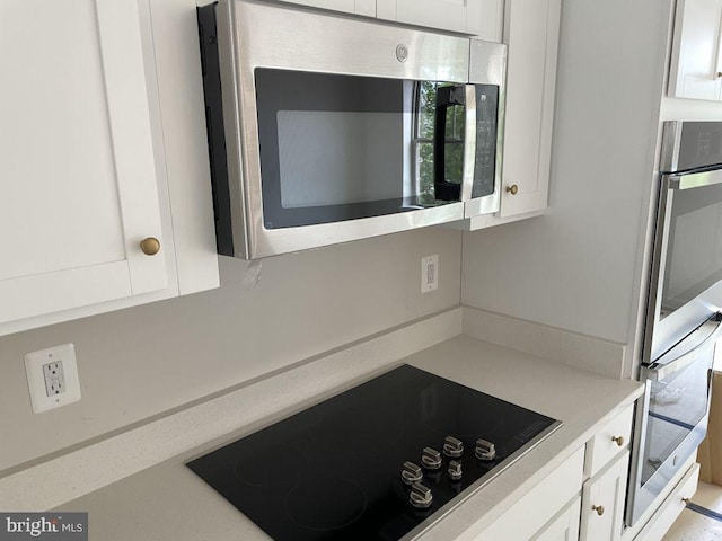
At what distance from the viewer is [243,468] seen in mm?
1207

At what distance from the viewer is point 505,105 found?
4.46 feet

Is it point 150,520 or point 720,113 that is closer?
point 150,520

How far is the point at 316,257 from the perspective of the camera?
1.47 metres

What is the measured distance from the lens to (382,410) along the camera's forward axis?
1453 millimetres

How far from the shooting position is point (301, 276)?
145 cm

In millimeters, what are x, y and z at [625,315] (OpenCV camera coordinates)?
(735, 124, 1548)

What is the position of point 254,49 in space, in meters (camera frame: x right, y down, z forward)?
(-0.16, -0.33, 0.84)

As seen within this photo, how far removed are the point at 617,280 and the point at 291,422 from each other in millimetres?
963

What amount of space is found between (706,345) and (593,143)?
0.86m

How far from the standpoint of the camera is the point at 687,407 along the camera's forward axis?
193 centimetres

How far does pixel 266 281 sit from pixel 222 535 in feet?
1.91

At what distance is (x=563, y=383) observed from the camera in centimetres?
158

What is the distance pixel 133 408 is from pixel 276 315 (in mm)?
401

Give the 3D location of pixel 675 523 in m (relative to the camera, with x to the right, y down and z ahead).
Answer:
(1.25, 1.01, 2.22)

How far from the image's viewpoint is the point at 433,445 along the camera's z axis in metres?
1.29

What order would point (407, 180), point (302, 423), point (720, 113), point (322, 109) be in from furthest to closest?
point (720, 113)
point (302, 423)
point (407, 180)
point (322, 109)

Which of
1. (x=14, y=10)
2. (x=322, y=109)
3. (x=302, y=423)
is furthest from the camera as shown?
(x=302, y=423)

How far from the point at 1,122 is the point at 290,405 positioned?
991mm

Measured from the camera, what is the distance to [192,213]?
2.92ft

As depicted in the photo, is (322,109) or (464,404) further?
(464,404)

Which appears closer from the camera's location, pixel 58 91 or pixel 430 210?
pixel 58 91

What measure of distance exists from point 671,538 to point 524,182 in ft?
5.24
